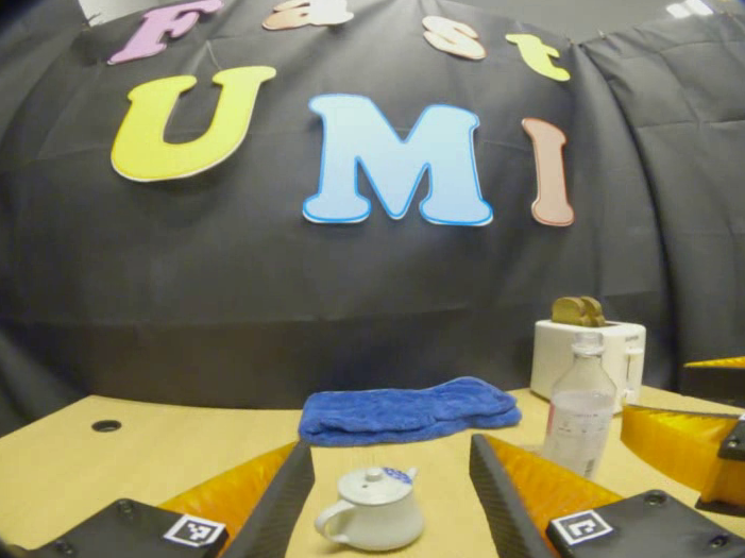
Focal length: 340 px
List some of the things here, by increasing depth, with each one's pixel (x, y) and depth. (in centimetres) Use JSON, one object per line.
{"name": "white teapot", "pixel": [376, 508], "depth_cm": 22.0}
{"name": "clear plastic bottle", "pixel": [585, 401], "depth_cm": 24.7}
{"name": "yellow letter U", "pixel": [140, 152], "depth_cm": 48.5}
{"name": "blue towel", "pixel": [379, 416], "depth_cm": 50.3}
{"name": "blue letter M", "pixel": [356, 133], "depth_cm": 62.0}
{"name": "pink letter I", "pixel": [551, 206], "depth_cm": 72.7}

